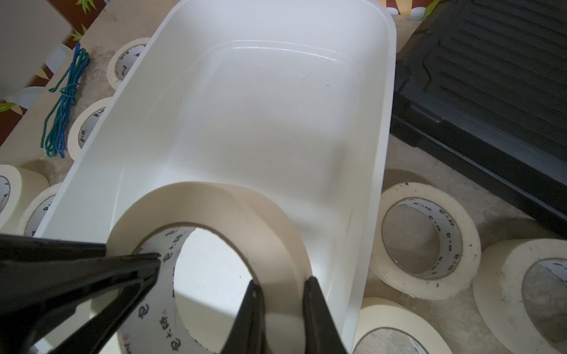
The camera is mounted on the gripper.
Question: Please report the distance between the lens and the point at column 45, row 257.
(A) 23 centimetres (B) 14 centimetres (C) 8 centimetres
Answer: (C)

Question: Of the two, the point at column 67, row 157 and the point at column 395, row 271, which is closest to the camera?
(A) the point at column 67, row 157 (B) the point at column 395, row 271
Answer: (B)

Question: what is distance of the point at column 200, row 170 to the camera
(A) 4 centimetres (B) 31 centimetres (C) 8 centimetres (D) 16 centimetres
Answer: (B)

Question: Distance from camera to the point at column 209, row 130 minus distance to the point at column 416, row 269: what is it?
(A) 15 centimetres (B) 9 centimetres
Answer: (B)

